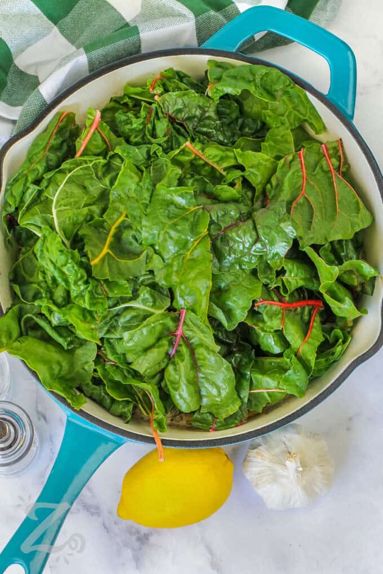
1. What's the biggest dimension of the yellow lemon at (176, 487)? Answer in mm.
91
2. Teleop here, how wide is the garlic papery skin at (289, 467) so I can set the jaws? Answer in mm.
64
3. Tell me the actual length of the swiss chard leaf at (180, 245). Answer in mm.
97
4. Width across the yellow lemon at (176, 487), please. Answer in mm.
60
